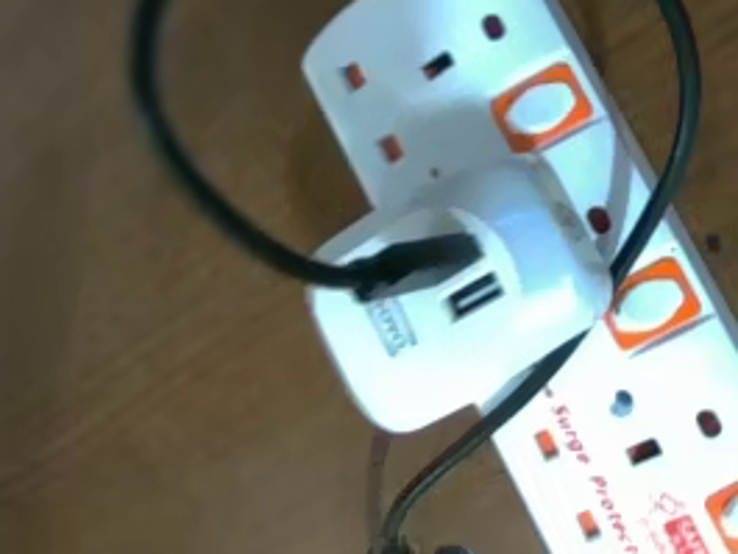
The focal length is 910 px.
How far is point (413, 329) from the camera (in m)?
0.203
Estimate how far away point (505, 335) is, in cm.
19.5
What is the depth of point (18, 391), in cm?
34.4
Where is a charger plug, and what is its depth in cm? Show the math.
Pixel: (441, 341)
Opposite edges: (332, 356), (586, 229)
Size in the image = √((586 − 332)² + (356 − 229)²) = 284 px
Actual size ≈ 6.6 cm
Distance = focal length × actual size ÷ size in the image = 910 × 6.6 ÷ 284 = 21.1 cm
